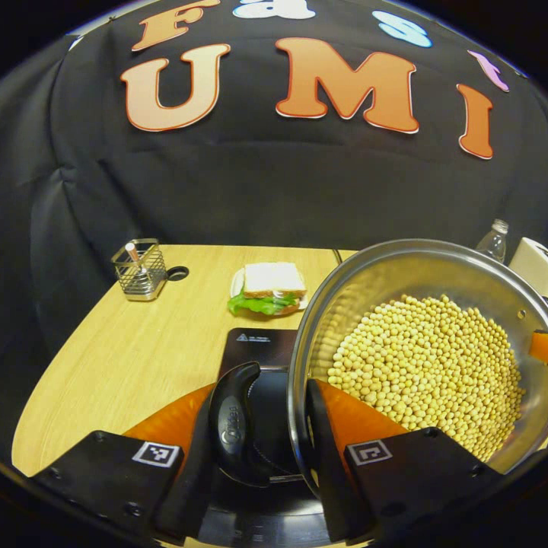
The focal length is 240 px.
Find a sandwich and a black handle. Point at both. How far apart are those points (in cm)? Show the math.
Sandwich: at (271, 295), depth ≈ 37.7 cm
Black handle: at (230, 417), depth ≈ 9.0 cm
Difference in the image plane ≈ 4.8 cm
Depth difference = 37.7 − 9.0 = 28.7 cm
Distance = √(difference in the image plane² + depth difference²) = √(4.8² + 28.7²) = 29.1 cm
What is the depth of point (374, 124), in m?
0.38
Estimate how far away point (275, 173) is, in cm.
49.6
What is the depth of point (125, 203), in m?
0.59
